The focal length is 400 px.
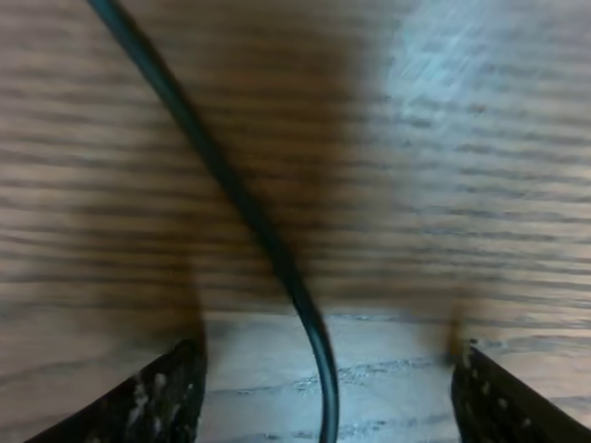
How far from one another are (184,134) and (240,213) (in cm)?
2.0

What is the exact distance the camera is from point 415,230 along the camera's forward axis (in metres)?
0.089

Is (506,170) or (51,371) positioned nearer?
(506,170)

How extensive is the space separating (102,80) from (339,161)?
0.169ft

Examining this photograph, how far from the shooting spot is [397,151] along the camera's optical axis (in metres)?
0.085

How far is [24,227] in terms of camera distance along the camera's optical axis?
0.313 feet

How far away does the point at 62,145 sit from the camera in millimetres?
90

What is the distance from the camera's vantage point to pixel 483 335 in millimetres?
95

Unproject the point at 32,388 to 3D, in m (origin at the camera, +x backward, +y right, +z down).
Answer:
(-0.107, -0.066, 0.042)

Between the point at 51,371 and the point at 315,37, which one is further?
the point at 51,371

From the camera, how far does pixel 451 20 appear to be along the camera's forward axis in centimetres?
7.7

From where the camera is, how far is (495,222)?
87mm

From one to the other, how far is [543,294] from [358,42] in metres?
0.073

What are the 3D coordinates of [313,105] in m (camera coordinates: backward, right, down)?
(-0.084, 0.004, -0.024)

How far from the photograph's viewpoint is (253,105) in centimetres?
8.4

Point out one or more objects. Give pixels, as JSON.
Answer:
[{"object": "thick black wire", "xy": [234, 196]}]

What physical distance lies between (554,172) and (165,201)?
3.42 inches
